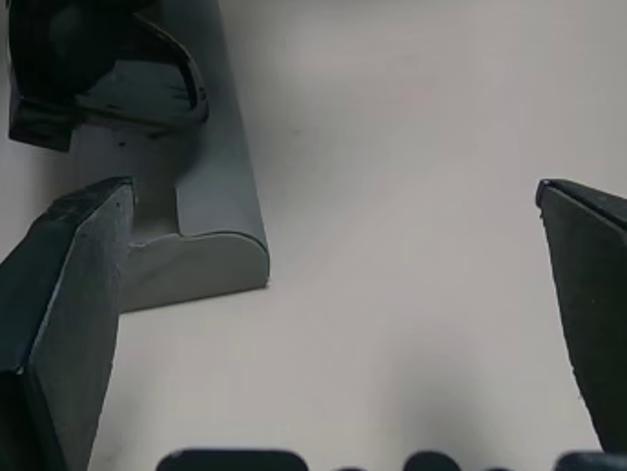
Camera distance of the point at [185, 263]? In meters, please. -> 0.185
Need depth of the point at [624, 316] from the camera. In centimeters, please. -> 9.7
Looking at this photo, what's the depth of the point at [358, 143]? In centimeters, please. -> 23.5
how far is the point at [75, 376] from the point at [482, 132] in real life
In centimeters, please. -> 17.5
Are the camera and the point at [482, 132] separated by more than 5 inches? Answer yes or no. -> yes
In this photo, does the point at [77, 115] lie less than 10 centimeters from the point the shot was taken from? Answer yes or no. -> no
